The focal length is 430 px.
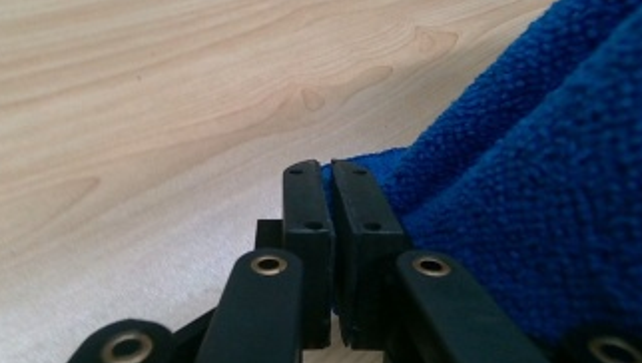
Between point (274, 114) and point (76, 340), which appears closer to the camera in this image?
point (76, 340)

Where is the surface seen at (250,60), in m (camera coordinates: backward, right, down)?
(-0.217, -0.036, -0.062)

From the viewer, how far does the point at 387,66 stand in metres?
0.244

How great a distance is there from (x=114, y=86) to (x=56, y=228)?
7.2 cm

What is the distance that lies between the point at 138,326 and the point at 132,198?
0.357 feet

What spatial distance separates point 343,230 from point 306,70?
15.5 centimetres

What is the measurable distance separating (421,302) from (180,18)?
0.685ft

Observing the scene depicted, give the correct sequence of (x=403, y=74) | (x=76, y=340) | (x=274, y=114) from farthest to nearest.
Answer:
(x=403, y=74)
(x=274, y=114)
(x=76, y=340)

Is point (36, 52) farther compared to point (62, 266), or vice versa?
point (36, 52)

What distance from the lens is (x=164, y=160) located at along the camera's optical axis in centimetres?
17.0

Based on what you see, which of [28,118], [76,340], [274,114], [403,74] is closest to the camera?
[76,340]

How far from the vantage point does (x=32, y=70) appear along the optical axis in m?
0.177

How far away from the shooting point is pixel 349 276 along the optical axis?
81 millimetres

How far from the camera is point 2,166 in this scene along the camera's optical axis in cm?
14.9

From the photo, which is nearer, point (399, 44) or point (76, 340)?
point (76, 340)

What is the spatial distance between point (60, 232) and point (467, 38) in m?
0.255

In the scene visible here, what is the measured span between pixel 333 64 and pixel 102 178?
5.19 inches

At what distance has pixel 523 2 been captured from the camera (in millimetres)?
331

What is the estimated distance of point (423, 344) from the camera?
2.45 inches

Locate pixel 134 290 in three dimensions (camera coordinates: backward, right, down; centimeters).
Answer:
(-13.9, -6.2, 3.6)

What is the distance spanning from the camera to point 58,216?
14.5 centimetres

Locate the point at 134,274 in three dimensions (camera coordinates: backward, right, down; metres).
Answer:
(-0.142, -0.063, 0.031)

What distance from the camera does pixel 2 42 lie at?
181 millimetres
